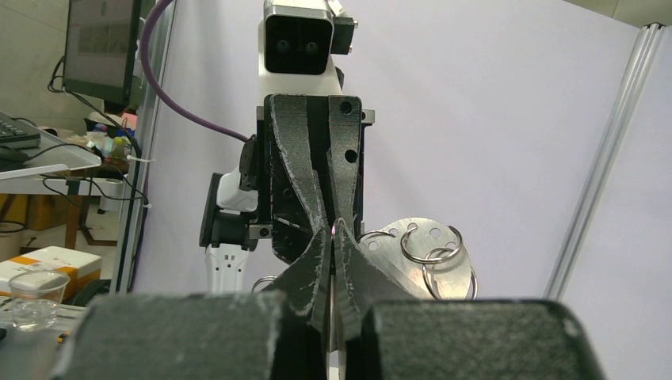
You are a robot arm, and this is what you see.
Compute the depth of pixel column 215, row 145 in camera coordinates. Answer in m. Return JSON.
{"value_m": 0.690}
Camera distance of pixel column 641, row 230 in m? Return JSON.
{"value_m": 0.801}
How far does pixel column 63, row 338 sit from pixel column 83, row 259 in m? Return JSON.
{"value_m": 0.683}
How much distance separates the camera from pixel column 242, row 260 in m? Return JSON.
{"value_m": 0.553}
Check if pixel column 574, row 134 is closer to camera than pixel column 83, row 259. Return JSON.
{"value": true}
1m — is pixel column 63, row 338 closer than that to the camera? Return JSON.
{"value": true}
